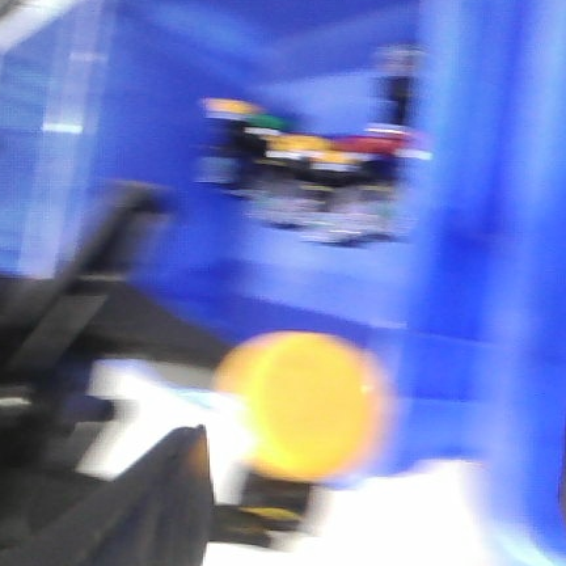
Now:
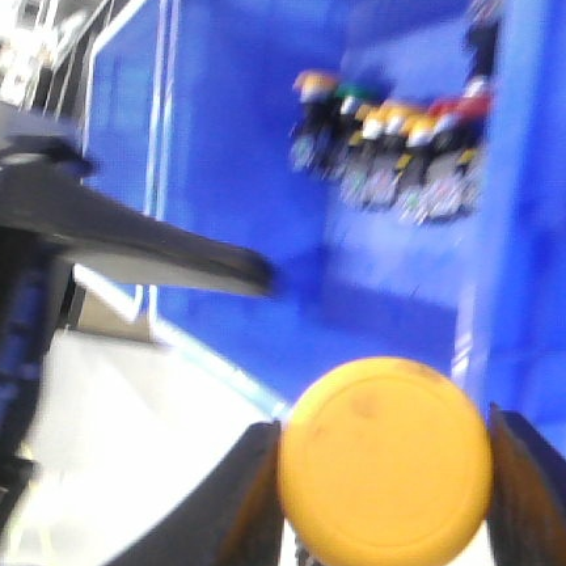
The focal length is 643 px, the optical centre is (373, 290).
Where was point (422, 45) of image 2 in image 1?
[334, 87]
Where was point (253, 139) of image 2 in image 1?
[166, 155]
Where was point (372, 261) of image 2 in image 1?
[276, 278]
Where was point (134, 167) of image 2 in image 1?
[22, 172]
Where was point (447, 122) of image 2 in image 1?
[356, 157]
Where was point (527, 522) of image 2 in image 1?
on the gripper
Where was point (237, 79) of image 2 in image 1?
[155, 97]
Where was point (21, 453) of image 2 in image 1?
moved
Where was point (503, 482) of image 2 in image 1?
on the gripper
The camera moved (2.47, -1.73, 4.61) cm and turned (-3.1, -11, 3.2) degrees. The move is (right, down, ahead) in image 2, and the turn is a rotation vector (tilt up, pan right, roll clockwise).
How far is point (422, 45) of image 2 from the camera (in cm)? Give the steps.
Match in image 1: (334, 87)
Lens distortion: small
With the camera's turn undone = (334, 87) rotated by (3.1, 11, -3.2) degrees = (446, 46)
Parallax in x = 446 - 422 = 24 px
Pixels from centre = 446 - 373 = 73 px
Depth = (focal length * move right - pixels from centre * move ahead) / parallax = (643 * 2.47 - 73 * 4.61) / 24 = (1588.21 - 336.53) / 24 = 1251.68 / 24 = 52.2 cm
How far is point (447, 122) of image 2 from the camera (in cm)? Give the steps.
Match in image 1: (356, 157)
Lens distortion: small
With the camera's turn undone = (356, 157) rotated by (3.1, 11, -3.2) degrees = (472, 116)
Parallax in x = 472 - 447 = 25 px
Pixels from centre = 472 - 373 = 99 px
Depth = (focal length * move right - pixels from centre * move ahead) / parallax = (643 * 2.47 - 99 * 4.61) / 25 = (1588.21 - 456.39) / 25 = 1131.82 / 25 = 45.3 cm
